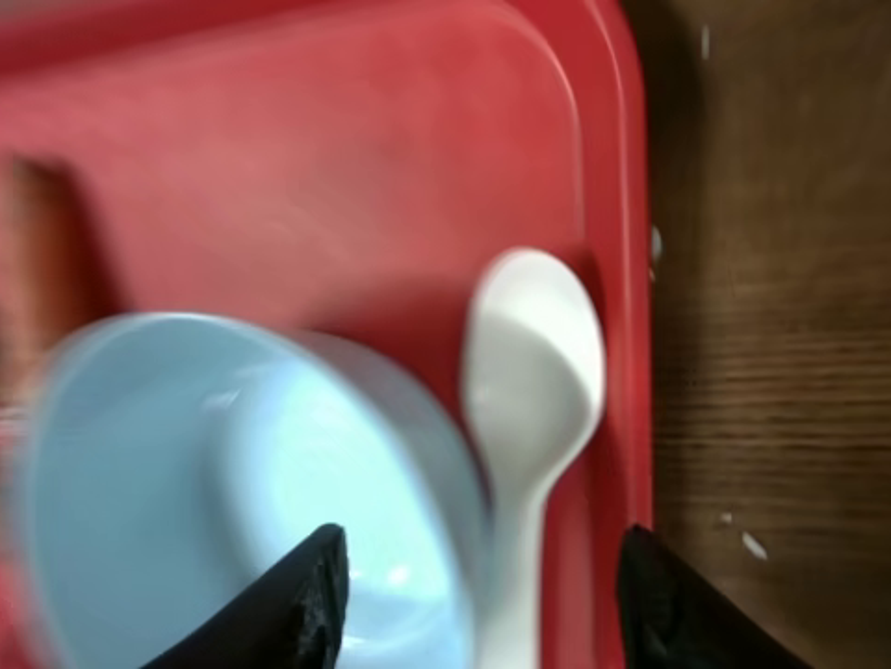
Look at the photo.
**Exercise: find the lateral displacement from the fingertips to the light blue bowl seen at x=225, y=435.**
left: 2.5 in

**What depth would a depth sensor at the camera report for the light blue bowl seen at x=225, y=435?**
5.8 in

